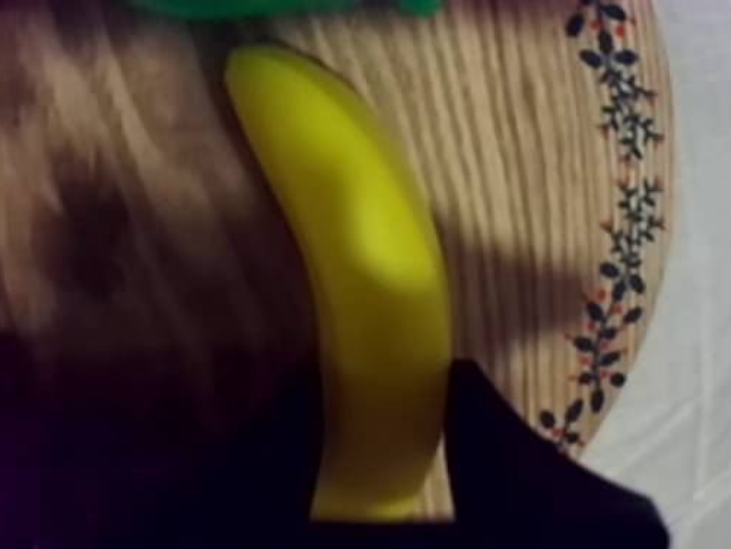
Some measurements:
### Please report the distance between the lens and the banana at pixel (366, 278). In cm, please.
12.3

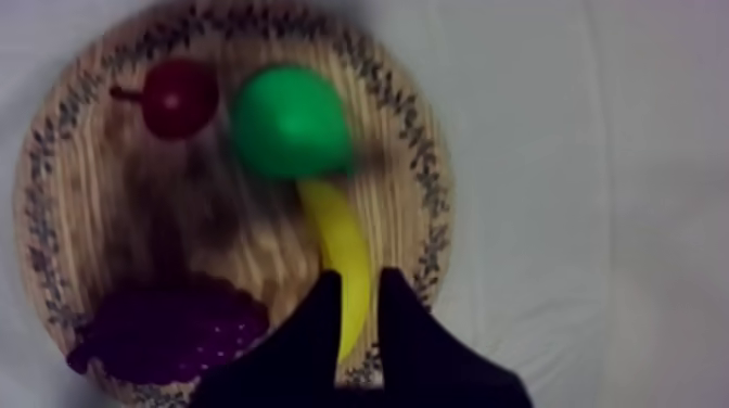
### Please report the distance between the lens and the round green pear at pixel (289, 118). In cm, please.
20.7

